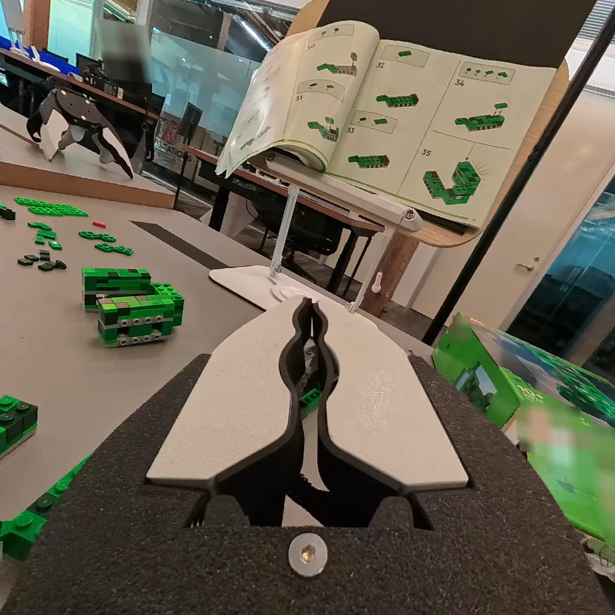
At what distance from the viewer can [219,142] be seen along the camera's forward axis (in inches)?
189.54

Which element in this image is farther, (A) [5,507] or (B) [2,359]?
(B) [2,359]

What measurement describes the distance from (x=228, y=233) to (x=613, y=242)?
3.40 m

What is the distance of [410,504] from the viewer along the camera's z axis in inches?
2.29

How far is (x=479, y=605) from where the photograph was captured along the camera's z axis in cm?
4.2

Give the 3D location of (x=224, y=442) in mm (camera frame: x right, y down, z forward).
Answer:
(-18, 29, 69)

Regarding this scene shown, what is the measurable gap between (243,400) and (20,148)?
715mm

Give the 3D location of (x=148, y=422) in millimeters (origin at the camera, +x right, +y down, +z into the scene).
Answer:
(-36, 26, 73)

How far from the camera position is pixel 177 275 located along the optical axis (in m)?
0.41

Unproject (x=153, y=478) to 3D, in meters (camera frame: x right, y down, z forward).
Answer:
(-0.030, 0.033, 0.062)

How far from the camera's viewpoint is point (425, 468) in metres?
0.06

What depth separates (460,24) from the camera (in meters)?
0.39

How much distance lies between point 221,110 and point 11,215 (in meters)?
5.09

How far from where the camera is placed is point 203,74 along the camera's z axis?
4.72 meters

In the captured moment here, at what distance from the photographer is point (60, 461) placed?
0.15 m

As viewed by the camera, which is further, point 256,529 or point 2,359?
point 2,359

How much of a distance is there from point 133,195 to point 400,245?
207.0cm

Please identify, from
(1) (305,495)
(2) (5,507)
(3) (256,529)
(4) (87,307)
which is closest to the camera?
(3) (256,529)

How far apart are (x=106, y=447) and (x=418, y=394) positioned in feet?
0.23

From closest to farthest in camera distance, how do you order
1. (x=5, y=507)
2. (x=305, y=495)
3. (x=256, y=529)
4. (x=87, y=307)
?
(x=256, y=529) → (x=5, y=507) → (x=305, y=495) → (x=87, y=307)

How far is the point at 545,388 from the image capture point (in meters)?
0.28

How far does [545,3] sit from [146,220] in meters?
0.59
